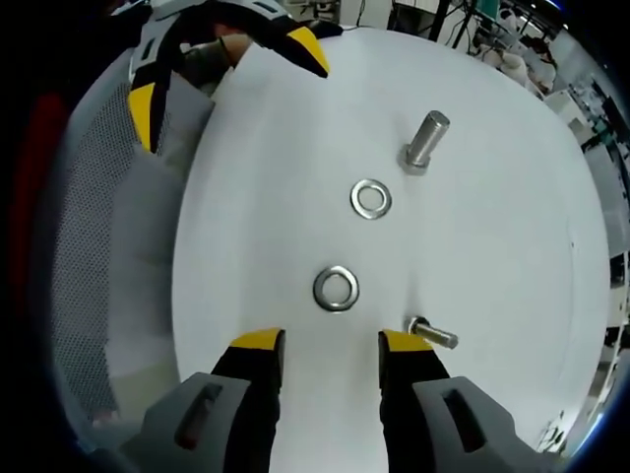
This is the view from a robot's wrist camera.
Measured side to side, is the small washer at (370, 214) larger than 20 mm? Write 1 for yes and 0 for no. 1
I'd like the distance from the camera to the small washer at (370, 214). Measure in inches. 6.7
